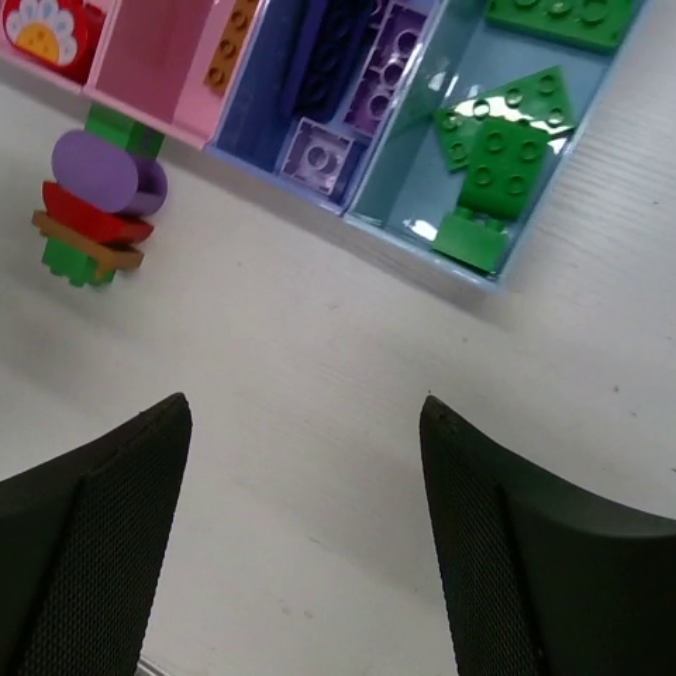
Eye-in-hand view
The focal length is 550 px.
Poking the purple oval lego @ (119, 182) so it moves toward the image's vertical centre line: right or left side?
left
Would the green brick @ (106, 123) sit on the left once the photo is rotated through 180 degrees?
no
